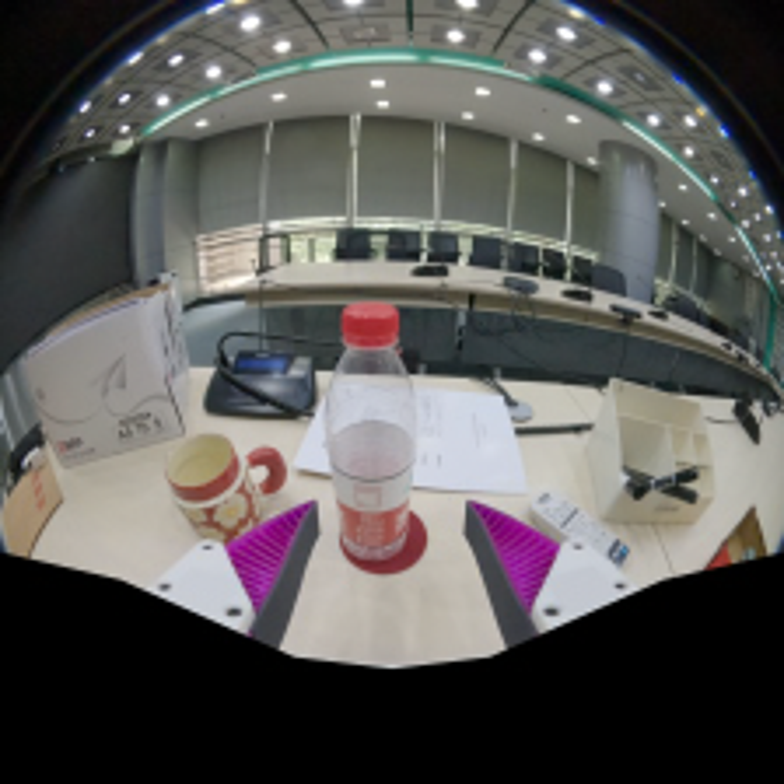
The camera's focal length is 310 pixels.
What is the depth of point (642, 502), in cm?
24.7
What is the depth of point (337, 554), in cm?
26.5
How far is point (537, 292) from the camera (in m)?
1.474
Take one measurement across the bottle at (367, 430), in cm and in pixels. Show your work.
Physical size ≈ 5.3 cm
Endpoints: (327, 430), (414, 430)
Apparent size = 414 − 327 = 87 px
